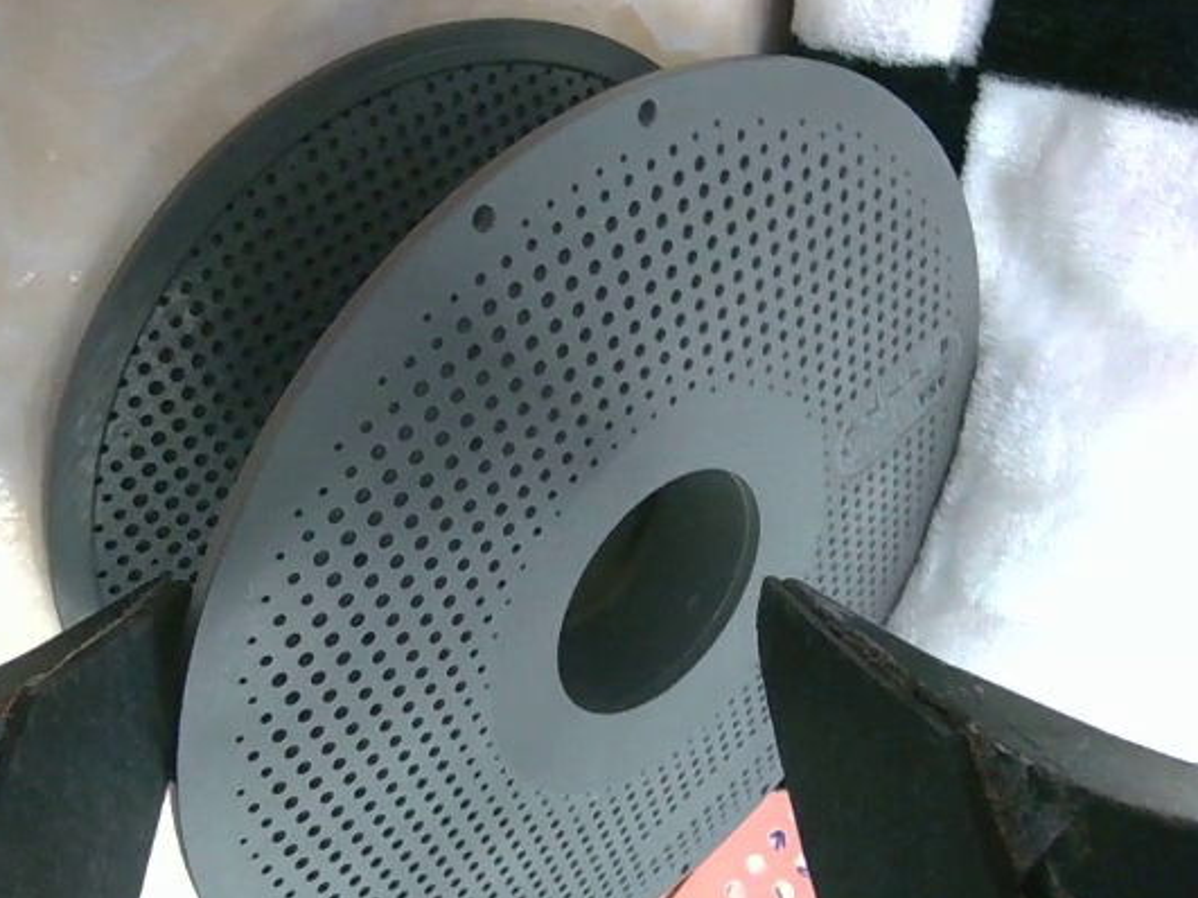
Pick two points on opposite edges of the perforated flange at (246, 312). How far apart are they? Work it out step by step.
True size: about 13.1 cm
Edge pixels: (47, 533), (511, 21)
Apparent size = sqrt((511 - 47)^2 + (533 - 21)^2) = 691 px
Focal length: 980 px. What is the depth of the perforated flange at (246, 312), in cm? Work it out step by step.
Distance from the camera = focal length * true size / apparent size = 980 * 13.1 / 691 = 18.6 cm
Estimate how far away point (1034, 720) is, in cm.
8.6
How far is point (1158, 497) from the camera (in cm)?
20.5
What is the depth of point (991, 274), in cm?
21.0
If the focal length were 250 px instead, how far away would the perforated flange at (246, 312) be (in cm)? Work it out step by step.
Distance from the camera = focal length * true size / apparent size = 250 * 13.1 / 691 = 4.7 cm
